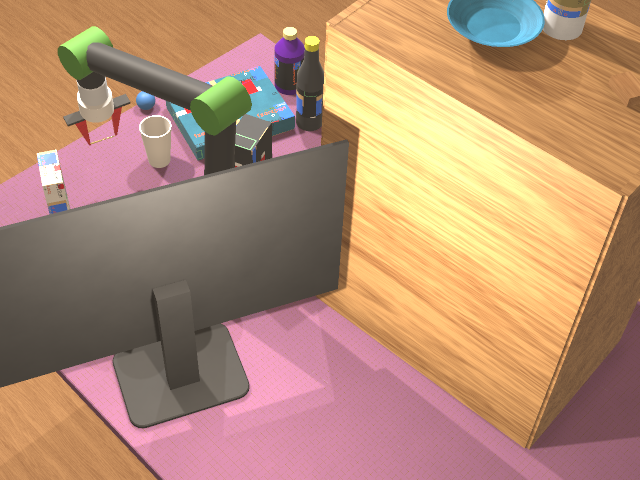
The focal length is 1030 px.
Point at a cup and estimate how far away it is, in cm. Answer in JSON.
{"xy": [156, 140], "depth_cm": 211.9}
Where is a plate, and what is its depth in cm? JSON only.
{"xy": [497, 21], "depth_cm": 149.6}
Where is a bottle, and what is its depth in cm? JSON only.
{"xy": [288, 61], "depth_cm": 227.6}
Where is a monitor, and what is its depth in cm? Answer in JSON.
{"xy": [171, 278], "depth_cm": 164.3}
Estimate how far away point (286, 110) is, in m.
2.26
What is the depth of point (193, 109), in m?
1.68
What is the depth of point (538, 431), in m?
1.77
